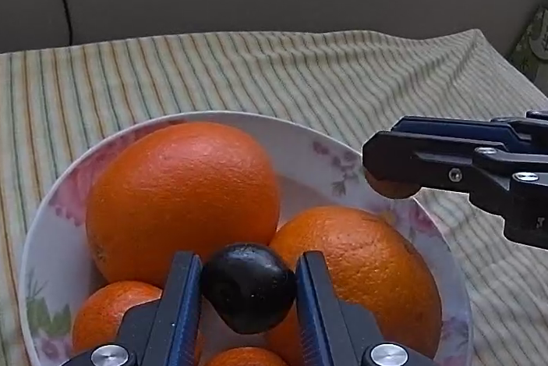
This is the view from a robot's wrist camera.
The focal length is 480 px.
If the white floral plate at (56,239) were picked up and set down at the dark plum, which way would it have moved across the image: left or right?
right
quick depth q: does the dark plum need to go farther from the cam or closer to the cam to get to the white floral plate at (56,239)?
farther
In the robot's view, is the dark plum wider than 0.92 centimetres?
yes
